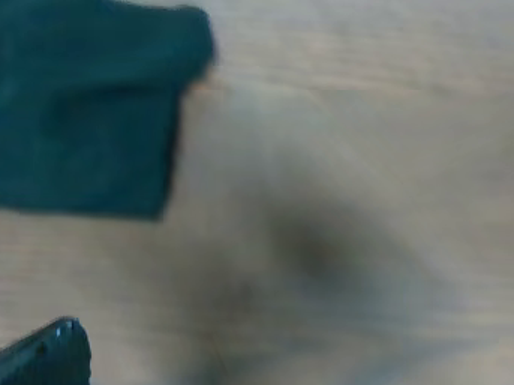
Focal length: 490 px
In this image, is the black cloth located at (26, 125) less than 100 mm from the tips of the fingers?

No.

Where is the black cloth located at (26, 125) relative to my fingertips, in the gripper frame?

Left 168 mm, down 30 mm, forward 196 mm.

